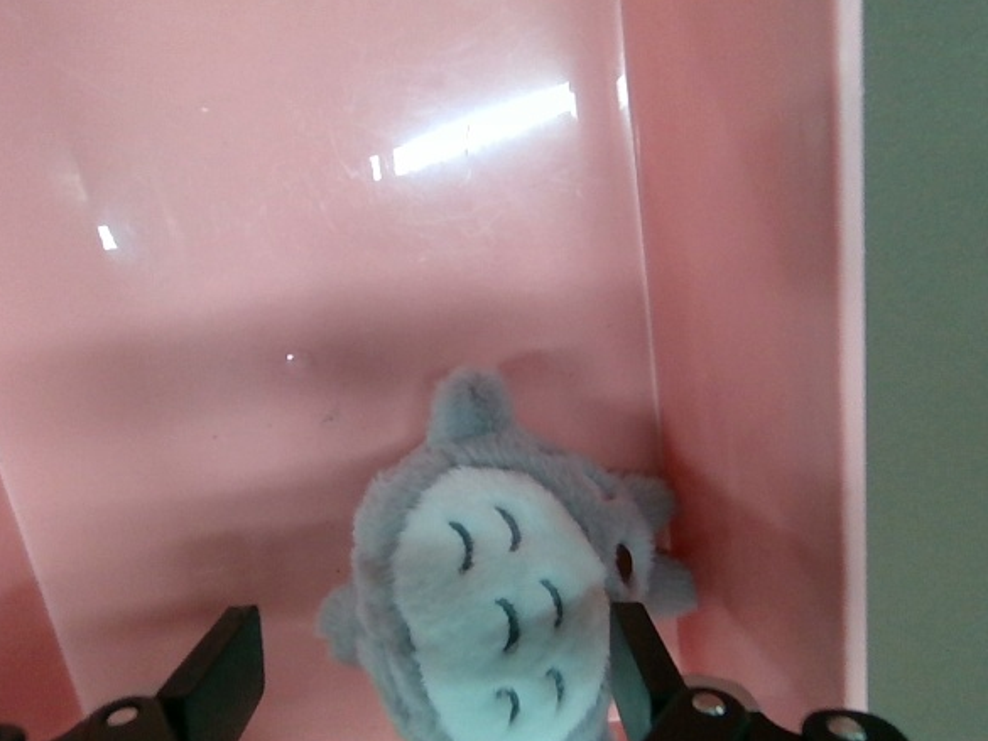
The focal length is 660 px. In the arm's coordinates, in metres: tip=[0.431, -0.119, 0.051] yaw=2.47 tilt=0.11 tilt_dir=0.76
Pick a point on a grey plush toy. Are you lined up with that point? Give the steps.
Grey plush toy: pixel (499, 542)
Going straight down, the gripper lands at: (435, 621)
Gap right in the image ≈ 0.016 m
Gap up in the image ≈ 0.026 m
Image right, in the arm's axes = (cos(yaw), sin(yaw)) = (cos(2.47), sin(2.47)) = (-0.783, 0.622)
Image up, in the arm's axes = (-sin(yaw), cos(yaw)) = (-0.622, -0.783)
Move = gap right × image right + gap up × image up = 0.016 × (-0.783, 0.622) + 0.026 × (-0.622, -0.783) = (-0.029, -0.010) m
Target = tip + move = (0.431, -0.119) + (-0.029, -0.010) = (0.402, -0.129) m
Distance to move = √((-0.029)² + (-0.010)²) = 0.031 m
Lined up (within 0.02 m)? 0.031 ≥ 0.02, so no
